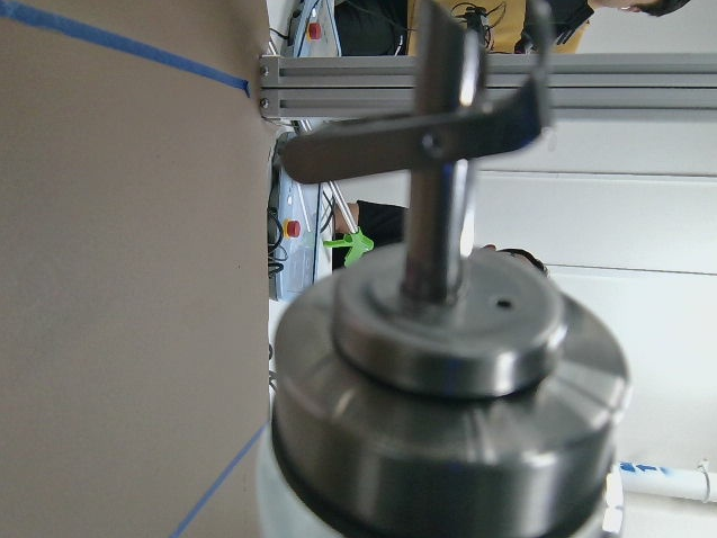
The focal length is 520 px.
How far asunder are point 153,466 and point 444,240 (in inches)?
14.50

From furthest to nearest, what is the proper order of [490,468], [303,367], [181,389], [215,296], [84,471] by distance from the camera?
[215,296], [181,389], [84,471], [303,367], [490,468]

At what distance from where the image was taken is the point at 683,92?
472 mm

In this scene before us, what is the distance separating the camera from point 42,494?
302 millimetres

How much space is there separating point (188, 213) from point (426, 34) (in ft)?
1.158

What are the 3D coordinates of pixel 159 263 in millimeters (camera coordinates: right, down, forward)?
(-154, -4, 404)

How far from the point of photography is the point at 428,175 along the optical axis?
0.140 m

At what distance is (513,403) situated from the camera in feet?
0.448

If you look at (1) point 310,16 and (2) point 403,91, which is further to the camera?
(1) point 310,16

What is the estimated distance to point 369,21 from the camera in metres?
1.424

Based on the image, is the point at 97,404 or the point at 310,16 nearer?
the point at 97,404

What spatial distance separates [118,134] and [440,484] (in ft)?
1.051

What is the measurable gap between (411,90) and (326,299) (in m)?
0.410

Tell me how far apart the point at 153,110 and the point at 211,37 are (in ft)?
0.379

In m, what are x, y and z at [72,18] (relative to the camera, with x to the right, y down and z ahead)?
(-0.166, -0.146, 0.302)

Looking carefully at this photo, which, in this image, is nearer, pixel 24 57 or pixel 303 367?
pixel 303 367

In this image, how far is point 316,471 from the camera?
0.142 m

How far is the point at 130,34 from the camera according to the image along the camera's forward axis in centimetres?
35.2

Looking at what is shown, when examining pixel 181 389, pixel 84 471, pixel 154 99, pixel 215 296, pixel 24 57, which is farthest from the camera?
pixel 215 296

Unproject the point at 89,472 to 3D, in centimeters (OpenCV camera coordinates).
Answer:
(-17.7, 13.4, 34.2)

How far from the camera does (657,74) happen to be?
18.63 inches

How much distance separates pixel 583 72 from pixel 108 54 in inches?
16.13

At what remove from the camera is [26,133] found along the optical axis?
0.904 ft
